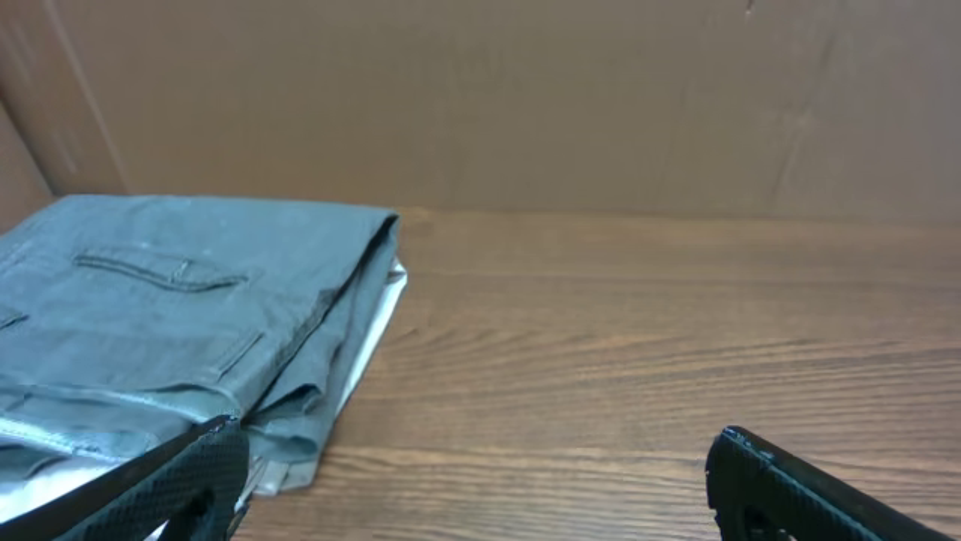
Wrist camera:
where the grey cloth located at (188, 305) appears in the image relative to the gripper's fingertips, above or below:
above
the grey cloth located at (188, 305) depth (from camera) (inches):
11.9
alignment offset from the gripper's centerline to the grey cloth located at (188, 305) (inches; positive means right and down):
(-7.2, 3.2)
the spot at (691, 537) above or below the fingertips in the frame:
below
